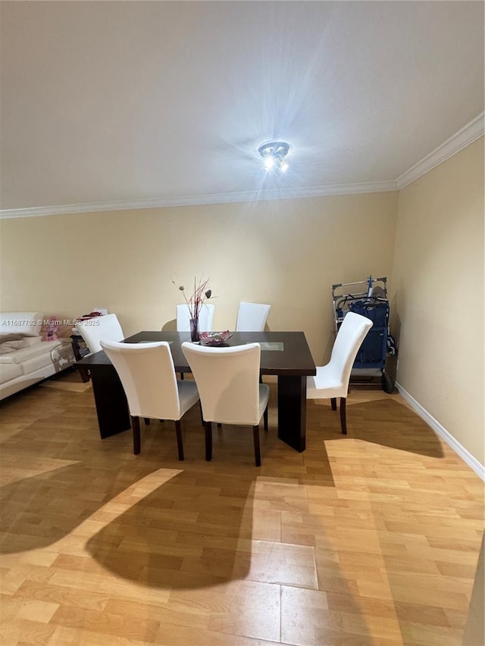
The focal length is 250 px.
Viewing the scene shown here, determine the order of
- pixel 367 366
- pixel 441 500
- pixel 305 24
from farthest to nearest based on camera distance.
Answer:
pixel 367 366 → pixel 441 500 → pixel 305 24

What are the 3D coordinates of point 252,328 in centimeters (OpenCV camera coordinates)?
(12, 6, 302)

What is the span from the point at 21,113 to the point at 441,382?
11.4 ft

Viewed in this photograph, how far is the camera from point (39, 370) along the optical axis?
10.1ft

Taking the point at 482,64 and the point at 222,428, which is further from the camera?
the point at 222,428

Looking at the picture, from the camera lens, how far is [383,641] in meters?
0.97

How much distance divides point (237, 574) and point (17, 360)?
10.2ft

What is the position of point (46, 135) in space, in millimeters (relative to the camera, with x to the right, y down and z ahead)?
(-1346, -1286, 1742)

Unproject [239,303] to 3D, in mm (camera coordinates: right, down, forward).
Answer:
(-35, -256, 3301)

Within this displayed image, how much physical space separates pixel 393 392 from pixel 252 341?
1.77m

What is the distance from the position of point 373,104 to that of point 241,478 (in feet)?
8.16

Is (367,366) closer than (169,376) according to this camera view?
No

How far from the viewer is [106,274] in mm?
3633

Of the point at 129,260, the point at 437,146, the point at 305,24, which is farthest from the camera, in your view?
the point at 129,260

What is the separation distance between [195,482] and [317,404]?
1486 mm

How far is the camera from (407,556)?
125cm

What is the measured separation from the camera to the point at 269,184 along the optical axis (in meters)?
2.88

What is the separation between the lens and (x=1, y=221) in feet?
12.3

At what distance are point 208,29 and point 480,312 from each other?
2.18m

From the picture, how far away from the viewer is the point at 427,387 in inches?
90.6

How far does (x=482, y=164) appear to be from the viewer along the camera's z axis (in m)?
1.70

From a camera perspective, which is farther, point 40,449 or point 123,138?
point 40,449

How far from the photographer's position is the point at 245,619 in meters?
1.04
